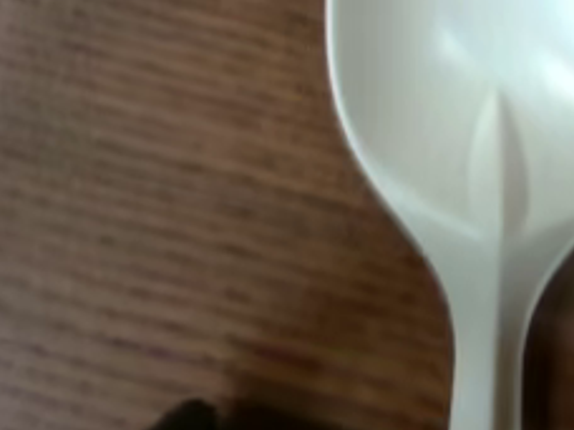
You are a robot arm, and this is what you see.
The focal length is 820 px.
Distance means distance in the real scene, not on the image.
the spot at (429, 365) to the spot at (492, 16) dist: 4.2 centimetres.
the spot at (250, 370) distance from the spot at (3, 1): 5.2 centimetres.
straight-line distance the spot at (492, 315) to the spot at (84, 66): 5.5 centimetres.
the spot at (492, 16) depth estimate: 8.2 centimetres.
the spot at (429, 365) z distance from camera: 9.8 centimetres.
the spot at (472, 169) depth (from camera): 8.5 centimetres.
